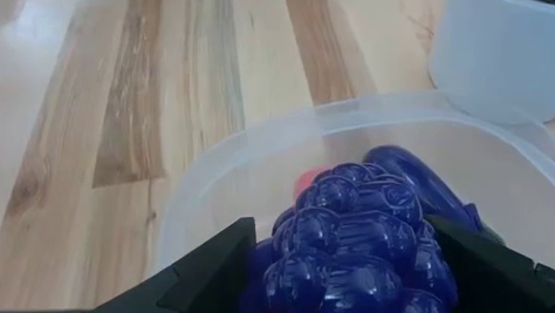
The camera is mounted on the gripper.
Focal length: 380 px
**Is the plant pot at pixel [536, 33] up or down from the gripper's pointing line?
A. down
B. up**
B.

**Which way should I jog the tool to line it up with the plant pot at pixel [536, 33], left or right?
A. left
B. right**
B.

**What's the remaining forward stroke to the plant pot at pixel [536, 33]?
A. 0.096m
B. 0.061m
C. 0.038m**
A.

